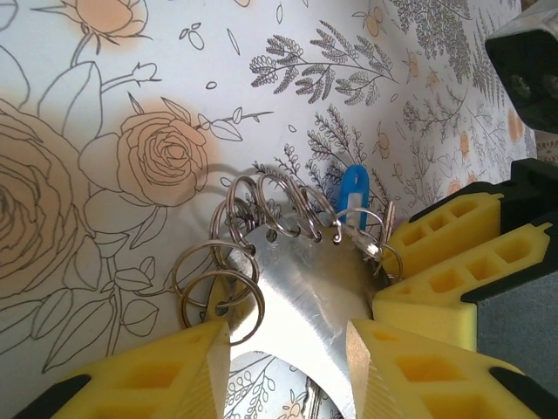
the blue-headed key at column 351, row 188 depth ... 14.0 cm
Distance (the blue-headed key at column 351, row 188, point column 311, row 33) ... 6.6 cm
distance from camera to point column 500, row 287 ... 10.2 cm
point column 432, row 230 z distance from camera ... 14.7 cm
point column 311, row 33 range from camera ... 14.0 cm
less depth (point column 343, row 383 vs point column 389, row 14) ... point column 343, row 383
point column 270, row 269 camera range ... 11.2 cm
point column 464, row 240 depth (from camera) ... 13.9 cm
